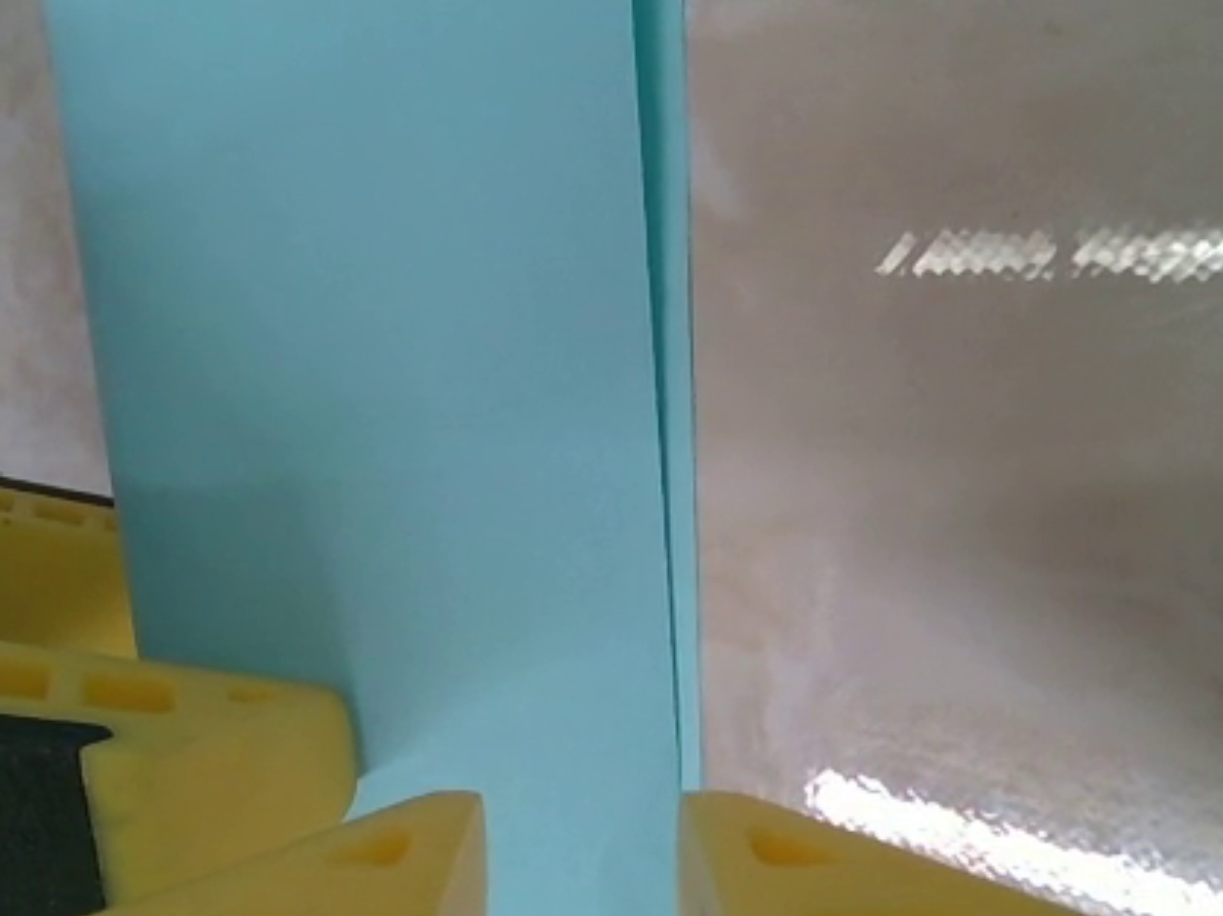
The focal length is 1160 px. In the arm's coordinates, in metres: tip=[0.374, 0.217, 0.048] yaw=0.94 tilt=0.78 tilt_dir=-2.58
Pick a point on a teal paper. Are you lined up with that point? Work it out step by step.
Teal paper: pixel (378, 150)
Where the gripper would land if it went straight down: (833, 692)
Error right in the image: about -0.044 m
Error up in the image: about 0.057 m
Image right, in the arm's axes = (cos(yaw), sin(yaw)) = (cos(0.94), sin(0.94)) = (0.590, 0.808)
Image up, in the arm's axes = (-sin(yaw), cos(yaw)) = (-0.808, 0.590)
Move = error right * image right + error up * image up = -0.044 * (0.590, 0.808) + 0.057 * (-0.808, 0.590) = (-0.072, -0.002) m
Goal = tip + move = (0.374, 0.217) + (-0.072, -0.002) = (0.302, 0.215) m
Length of the move = sqrt((-0.072)^2 + (-0.002)^2) = 0.072 m
Lined up (within 0.02 m)? 0.072 >= 0.02, so no
